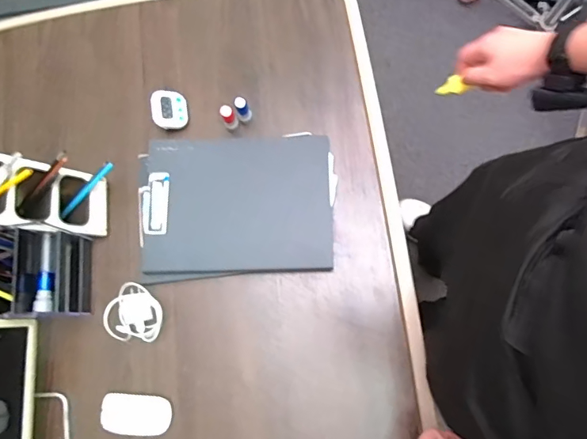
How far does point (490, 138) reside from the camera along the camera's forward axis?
1558 millimetres

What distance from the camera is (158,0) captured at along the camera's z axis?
2.953 ft

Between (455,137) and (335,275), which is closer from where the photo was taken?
(335,275)

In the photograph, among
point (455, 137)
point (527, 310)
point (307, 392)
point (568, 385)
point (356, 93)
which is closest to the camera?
point (568, 385)

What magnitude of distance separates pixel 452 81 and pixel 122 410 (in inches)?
28.18

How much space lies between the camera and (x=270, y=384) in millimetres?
737

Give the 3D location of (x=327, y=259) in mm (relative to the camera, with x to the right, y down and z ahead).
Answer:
(57, 67, 757)

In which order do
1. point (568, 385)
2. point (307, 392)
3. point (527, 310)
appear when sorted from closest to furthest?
point (568, 385) < point (527, 310) < point (307, 392)

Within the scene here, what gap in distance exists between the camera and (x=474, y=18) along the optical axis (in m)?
1.619

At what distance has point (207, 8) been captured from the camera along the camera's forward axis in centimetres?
88.3

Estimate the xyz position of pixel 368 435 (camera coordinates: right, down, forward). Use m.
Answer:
(0.116, 0.333, 0.702)

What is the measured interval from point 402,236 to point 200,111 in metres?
0.425

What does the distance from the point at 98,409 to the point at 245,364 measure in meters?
0.243

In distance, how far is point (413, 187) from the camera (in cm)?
154.5

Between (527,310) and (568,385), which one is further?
(527,310)

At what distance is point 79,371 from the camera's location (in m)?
0.739

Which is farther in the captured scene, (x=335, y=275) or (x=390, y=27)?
(x=390, y=27)

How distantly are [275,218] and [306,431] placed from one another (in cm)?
34.3

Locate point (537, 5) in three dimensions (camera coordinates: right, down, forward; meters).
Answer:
(0.797, -0.701, 1.499)

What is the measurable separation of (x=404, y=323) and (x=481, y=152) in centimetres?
101.7

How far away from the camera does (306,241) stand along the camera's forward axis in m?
0.762

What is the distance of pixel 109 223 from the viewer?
80.5cm

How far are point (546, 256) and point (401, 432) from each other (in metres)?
0.422
